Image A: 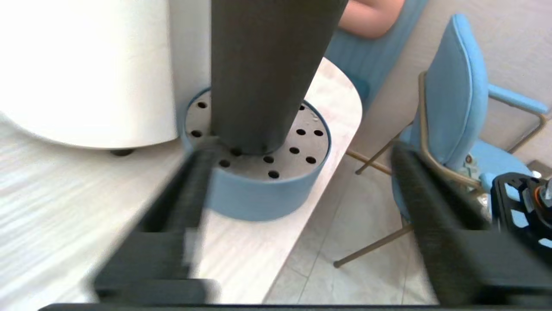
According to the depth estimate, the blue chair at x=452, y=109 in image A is 598 millimetres from the camera.
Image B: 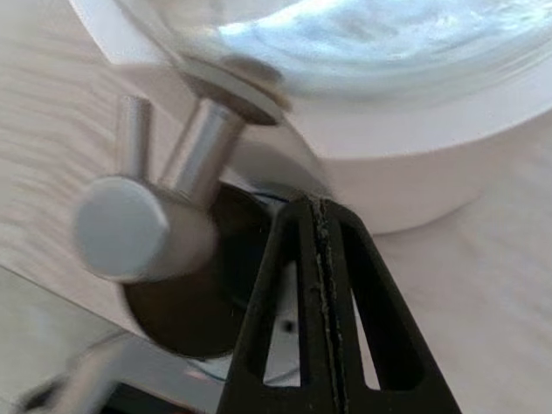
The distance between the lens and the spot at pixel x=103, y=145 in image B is 428 millimetres.
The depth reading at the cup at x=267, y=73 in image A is 166 millimetres.
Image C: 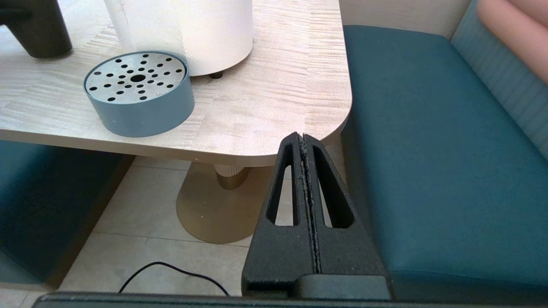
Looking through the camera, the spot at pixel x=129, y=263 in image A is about 73 millimetres away.
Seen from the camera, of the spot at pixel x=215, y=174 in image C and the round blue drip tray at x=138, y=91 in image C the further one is the spot at pixel x=215, y=174 in image C.
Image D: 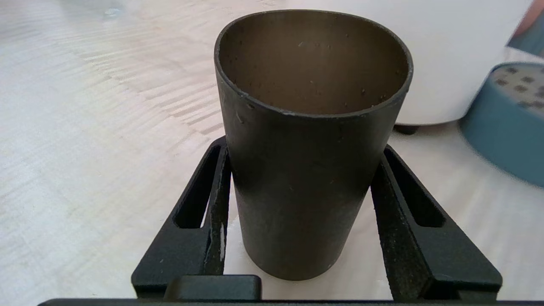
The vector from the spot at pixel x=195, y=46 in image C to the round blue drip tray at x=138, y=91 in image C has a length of 107 millimetres.
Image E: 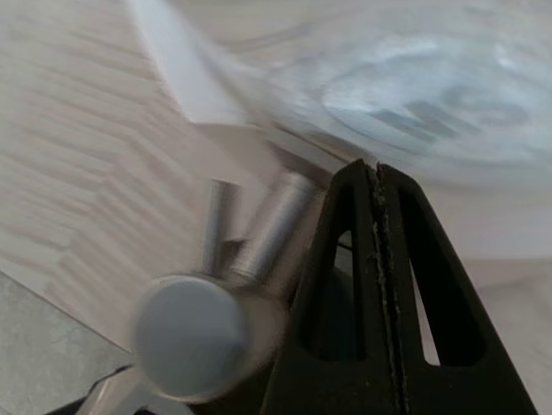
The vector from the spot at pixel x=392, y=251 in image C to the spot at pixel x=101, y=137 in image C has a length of 558 millimetres.
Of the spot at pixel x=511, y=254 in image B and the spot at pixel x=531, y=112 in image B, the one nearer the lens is the spot at pixel x=531, y=112 in image B.
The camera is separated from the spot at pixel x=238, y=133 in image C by 341 millimetres.
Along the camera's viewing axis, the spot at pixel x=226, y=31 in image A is 156 millimetres out.
